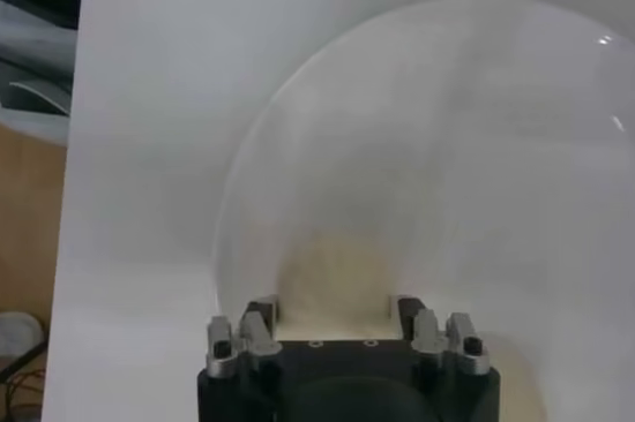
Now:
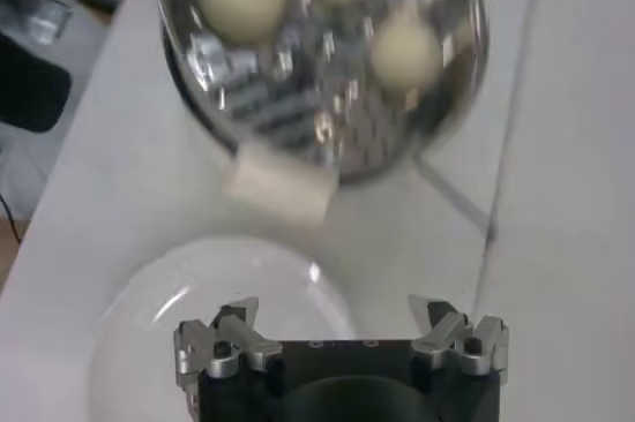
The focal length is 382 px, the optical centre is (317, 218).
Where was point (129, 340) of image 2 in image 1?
[277, 242]
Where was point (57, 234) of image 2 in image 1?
[121, 75]
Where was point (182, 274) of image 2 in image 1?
[350, 106]
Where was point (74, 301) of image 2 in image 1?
[174, 186]
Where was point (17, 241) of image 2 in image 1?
hidden
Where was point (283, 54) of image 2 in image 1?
out of view
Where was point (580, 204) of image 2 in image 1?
out of view
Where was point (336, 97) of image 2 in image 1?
out of view
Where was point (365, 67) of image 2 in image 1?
out of view
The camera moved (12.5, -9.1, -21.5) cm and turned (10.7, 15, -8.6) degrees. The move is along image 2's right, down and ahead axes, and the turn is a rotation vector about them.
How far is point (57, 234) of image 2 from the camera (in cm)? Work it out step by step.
Match in image 1: (121, 75)
Lens distortion: small
Without the rotation = (121, 75) rotated by (-10.7, -15, 8.6) degrees = (14, 96)
Shift in y = 96 − 234 = -138 px
Pixels from centre = 96 − 218 = -122 px
Depth = (focal length × move down − pixels from centre × move ahead) ÷ shift = (382 × (-9.1) − (-122) × (-21.5)) ÷ (-138) = (-3476.2 − 2623) ÷ (-138) = -6099.2 ÷ (-138) = 44.2 cm
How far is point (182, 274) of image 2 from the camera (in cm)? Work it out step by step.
Match in image 1: (350, 106)
Lens distortion: small
Without the rotation = (350, 106) rotated by (-10.7, -15, 8.6) degrees = (261, 178)
Shift in y = 178 − 274 = -96 px
Pixels from centre = 178 − 218 = -40 px
Depth = (focal length × move down − pixels from centre × move ahead) ÷ shift = (382 × (-9.1) − (-40) × (-21.5)) ÷ (-96) = (-3476.2 − 860) ÷ (-96) = -4336.2 ÷ (-96) = 45.2 cm
